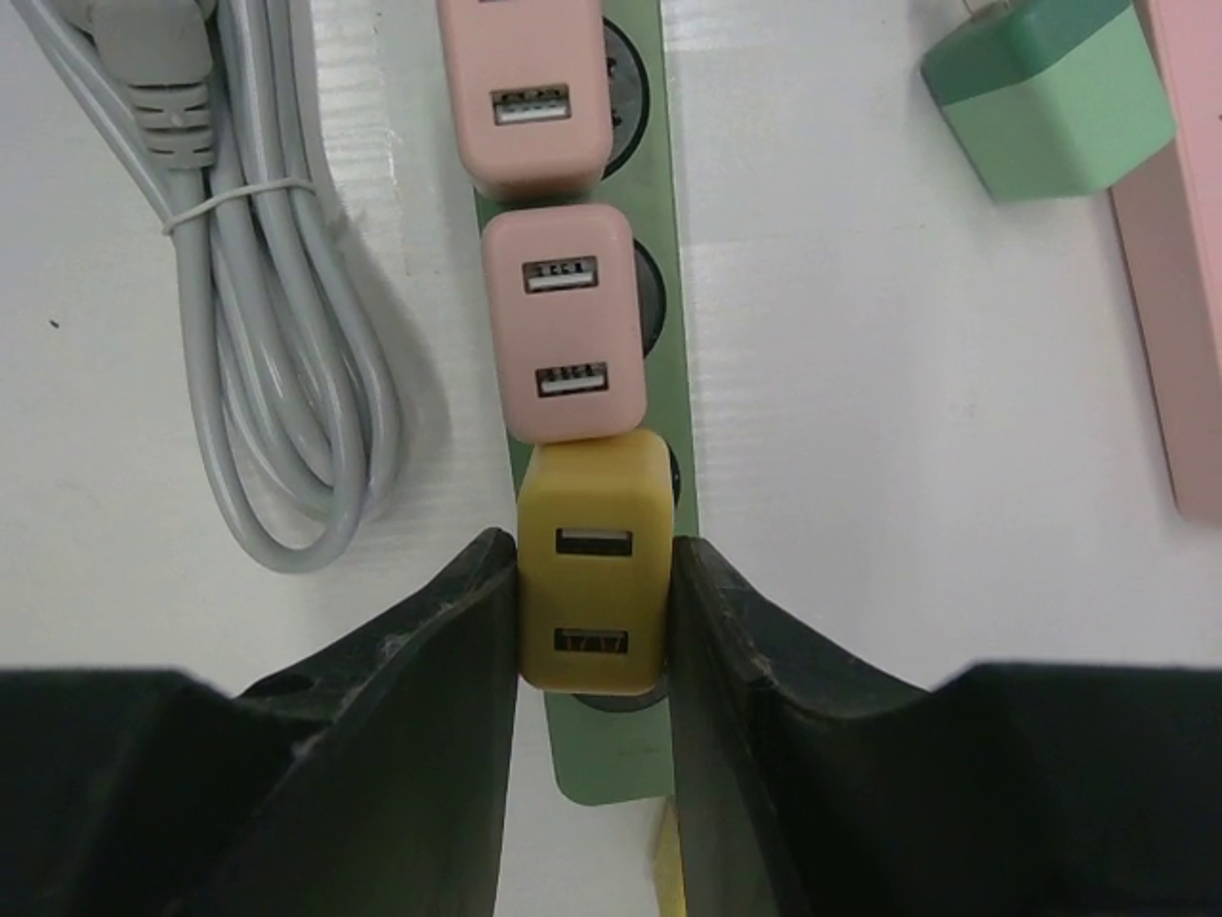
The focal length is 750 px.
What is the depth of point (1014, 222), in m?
0.21
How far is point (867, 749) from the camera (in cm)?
4.5
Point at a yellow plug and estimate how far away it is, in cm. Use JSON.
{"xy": [596, 505], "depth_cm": 12.1}
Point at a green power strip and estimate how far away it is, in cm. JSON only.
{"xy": [608, 749], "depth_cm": 20.2}
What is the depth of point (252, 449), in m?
0.19
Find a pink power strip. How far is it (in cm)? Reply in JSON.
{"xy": [1169, 205], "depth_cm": 18.9}
